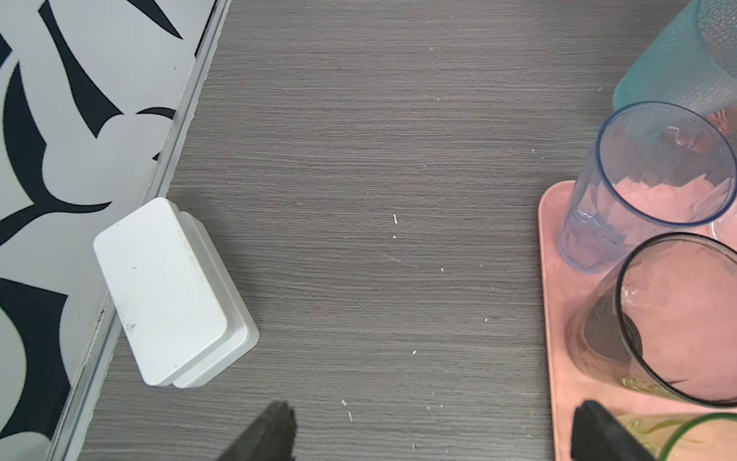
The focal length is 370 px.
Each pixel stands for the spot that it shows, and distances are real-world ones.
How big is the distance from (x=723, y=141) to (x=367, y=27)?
1.320ft

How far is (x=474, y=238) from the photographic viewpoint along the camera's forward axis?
0.350 m

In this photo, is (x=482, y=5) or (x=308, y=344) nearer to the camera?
(x=308, y=344)

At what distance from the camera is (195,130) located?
0.460 metres

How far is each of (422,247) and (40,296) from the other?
0.349m

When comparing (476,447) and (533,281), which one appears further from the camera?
(533,281)

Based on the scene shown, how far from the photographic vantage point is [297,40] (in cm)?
48.4

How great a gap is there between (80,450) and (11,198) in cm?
20.4

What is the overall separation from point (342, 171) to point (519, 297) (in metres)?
0.216

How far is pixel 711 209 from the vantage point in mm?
192

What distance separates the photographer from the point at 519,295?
32.4cm

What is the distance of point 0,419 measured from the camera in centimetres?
37.1

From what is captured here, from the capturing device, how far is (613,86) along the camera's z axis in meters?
0.380

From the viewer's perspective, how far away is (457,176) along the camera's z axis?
0.377 metres

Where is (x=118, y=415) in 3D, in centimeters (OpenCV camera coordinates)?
(-20.6, 14.5, 36.3)

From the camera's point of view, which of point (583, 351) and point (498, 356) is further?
point (498, 356)

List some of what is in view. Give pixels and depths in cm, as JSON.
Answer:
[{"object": "small white box", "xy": [173, 291], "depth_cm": 32.7}]

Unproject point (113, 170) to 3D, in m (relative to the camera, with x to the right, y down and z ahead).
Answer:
(-0.269, -0.062, 0.453)
